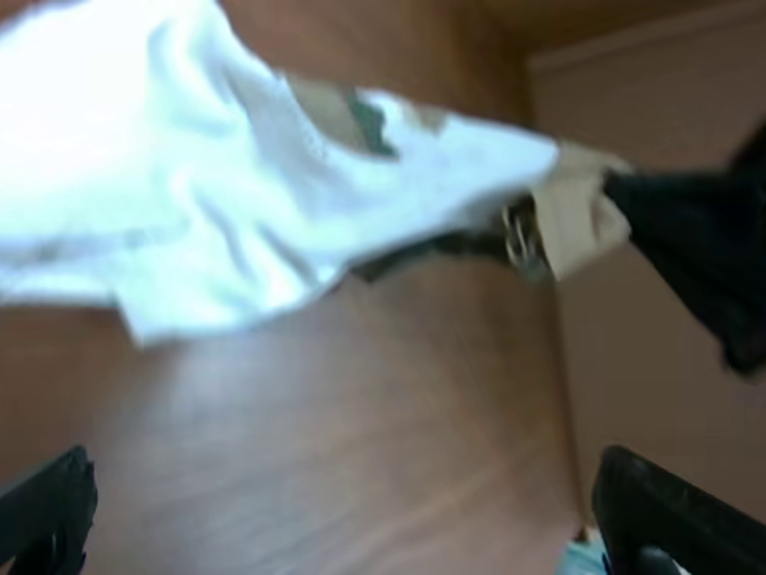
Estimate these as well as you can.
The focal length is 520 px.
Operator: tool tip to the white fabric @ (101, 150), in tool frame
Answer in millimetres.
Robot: left 99, up 31 and forward 139
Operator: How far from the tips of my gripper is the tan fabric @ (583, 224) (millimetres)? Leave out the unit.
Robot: 187
